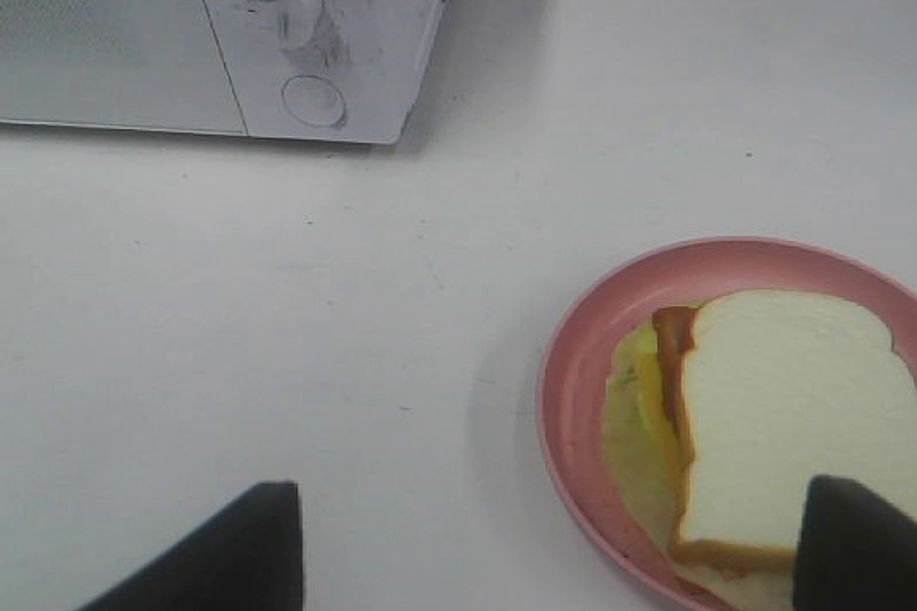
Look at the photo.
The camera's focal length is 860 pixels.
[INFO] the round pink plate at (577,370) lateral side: right
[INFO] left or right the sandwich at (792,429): right
